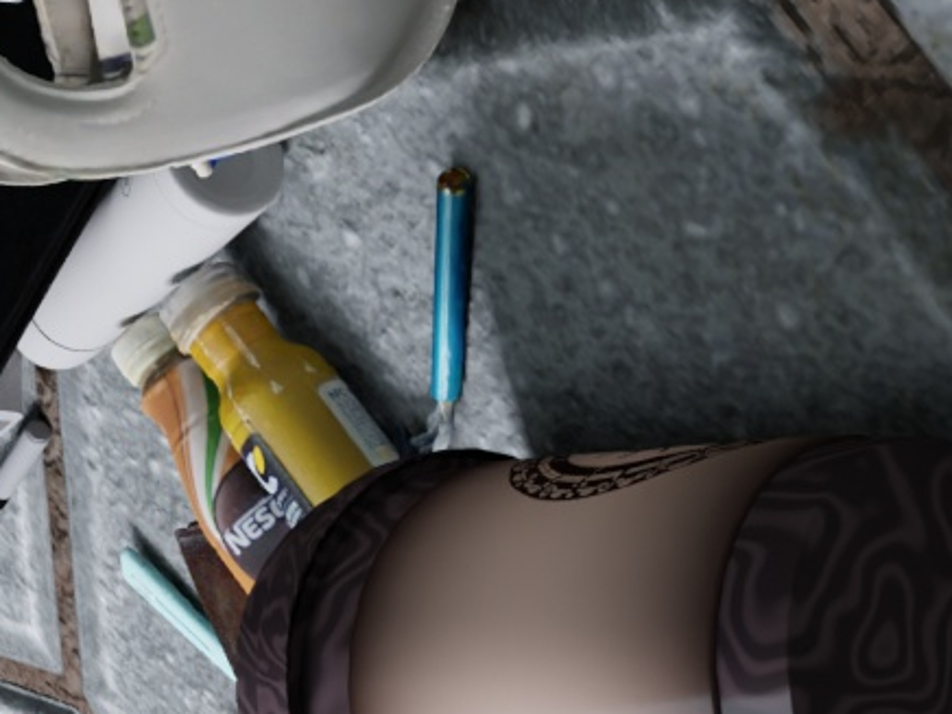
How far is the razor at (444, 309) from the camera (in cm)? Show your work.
Edges: (463, 167), (435, 450)
Actual size across the view ≈ 10.8 cm
Size in pixels = √((463 − 435)² + (450 − 167)²) = 284 px
Focal length ≈ 2000 px
Distance = focal length × actual size ÷ size in pixels = 2000 × 10.8 ÷ 284 = 76.1 cm
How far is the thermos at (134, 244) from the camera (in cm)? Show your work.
Edges: (26, 358), (279, 146)
Actual size across the view ≈ 14.6 cm
Size in pixels = √((279 − 26)² + (358 − 146)²) = 330 px
Distance = focal length × actual size ÷ size in pixels = 2000 × 14.6 ÷ 330 = 88.5 cm
